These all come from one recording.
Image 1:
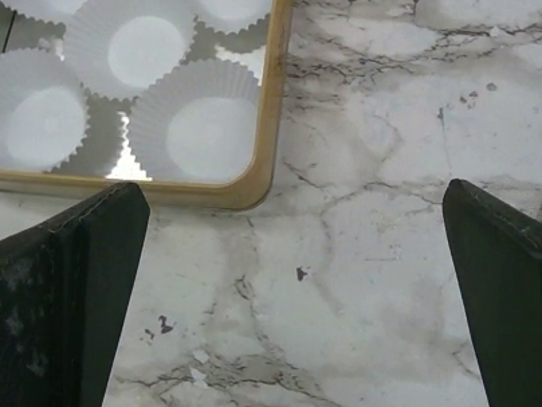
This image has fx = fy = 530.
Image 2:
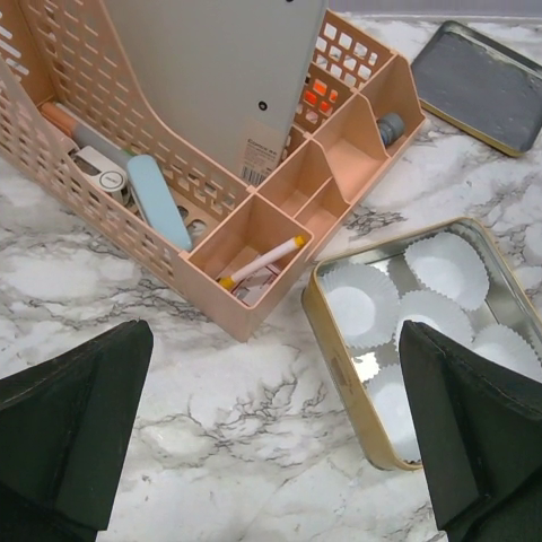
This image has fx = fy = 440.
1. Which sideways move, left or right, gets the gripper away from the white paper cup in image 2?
left
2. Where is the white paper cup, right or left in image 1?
left
